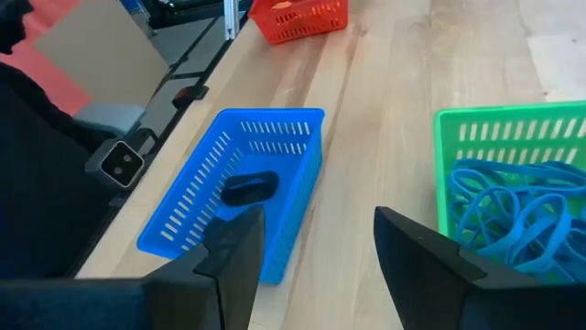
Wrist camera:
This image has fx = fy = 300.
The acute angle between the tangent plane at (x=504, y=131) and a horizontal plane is 80 deg.
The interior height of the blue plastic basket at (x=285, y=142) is 0.054 m.
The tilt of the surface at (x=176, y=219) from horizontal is 81 deg.
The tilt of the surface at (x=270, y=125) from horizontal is 80 deg.
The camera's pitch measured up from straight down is 43 deg.
